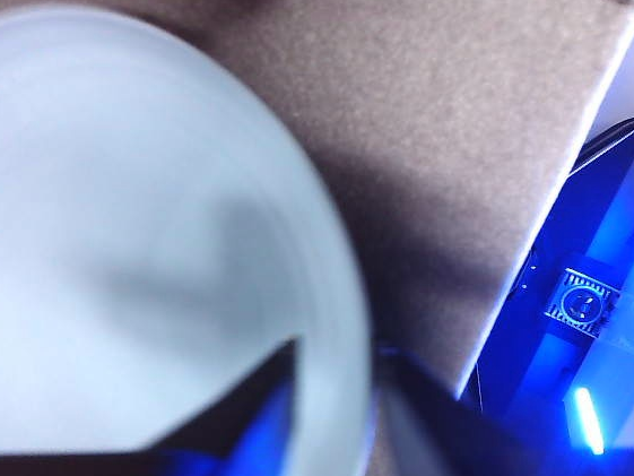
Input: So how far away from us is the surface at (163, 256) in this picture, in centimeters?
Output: That's 18.2cm.
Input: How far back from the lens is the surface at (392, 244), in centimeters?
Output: Estimated at 15.4cm.
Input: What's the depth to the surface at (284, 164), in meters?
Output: Maybe 0.165m.
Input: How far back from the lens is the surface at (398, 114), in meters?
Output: It's 0.157m away.
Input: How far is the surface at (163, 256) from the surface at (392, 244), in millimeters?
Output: About 81mm.
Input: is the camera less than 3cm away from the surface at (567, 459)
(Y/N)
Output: N
